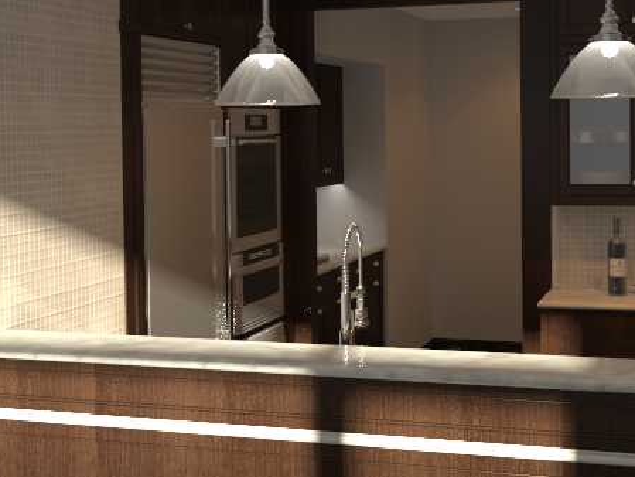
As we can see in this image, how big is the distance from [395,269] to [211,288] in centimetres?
347

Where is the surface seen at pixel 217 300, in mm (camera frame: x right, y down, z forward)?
(-470, 289, 5837)

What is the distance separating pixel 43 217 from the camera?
14.0ft

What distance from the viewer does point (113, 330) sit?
4.81 m

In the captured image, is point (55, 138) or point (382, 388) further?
point (55, 138)

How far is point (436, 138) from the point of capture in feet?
33.6

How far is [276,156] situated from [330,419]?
330cm

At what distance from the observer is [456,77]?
10128 mm

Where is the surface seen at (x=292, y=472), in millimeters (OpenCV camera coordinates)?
(-73, 644, 3503)

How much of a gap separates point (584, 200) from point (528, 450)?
3.06m

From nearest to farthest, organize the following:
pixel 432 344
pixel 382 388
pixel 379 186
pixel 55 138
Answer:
1. pixel 382 388
2. pixel 55 138
3. pixel 379 186
4. pixel 432 344

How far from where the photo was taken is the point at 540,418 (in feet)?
10.8

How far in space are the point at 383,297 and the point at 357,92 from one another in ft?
4.78

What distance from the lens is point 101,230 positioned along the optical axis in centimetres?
468

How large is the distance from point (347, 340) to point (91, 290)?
3.94 ft

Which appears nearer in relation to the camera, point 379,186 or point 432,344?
point 379,186

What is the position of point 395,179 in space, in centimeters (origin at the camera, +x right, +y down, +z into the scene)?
(56, -43, 905)

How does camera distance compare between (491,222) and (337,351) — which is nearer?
(337,351)

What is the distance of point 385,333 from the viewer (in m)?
8.88

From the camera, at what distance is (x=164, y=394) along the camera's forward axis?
3.60 metres

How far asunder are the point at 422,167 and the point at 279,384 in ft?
21.6

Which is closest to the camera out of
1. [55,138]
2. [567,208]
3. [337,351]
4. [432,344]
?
[337,351]

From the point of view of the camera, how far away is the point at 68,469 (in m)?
3.71
